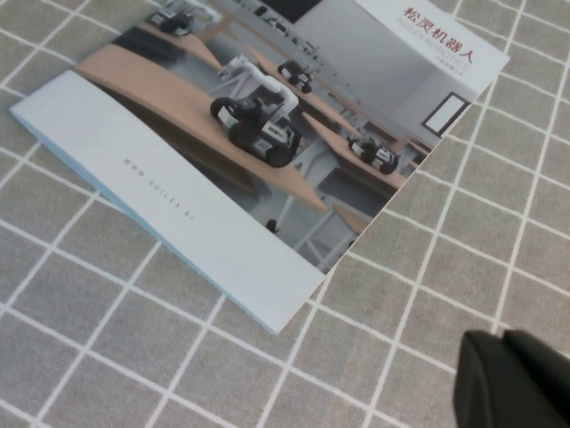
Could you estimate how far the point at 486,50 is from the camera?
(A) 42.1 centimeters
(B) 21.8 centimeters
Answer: A
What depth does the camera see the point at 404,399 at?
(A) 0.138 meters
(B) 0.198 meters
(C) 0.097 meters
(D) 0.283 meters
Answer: D
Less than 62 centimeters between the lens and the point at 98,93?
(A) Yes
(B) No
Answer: A
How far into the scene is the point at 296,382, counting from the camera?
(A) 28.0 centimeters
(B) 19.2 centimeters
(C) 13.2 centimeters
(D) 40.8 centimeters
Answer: A
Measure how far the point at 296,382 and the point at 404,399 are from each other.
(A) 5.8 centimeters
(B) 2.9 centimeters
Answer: A
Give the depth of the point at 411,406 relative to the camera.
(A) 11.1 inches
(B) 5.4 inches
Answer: A
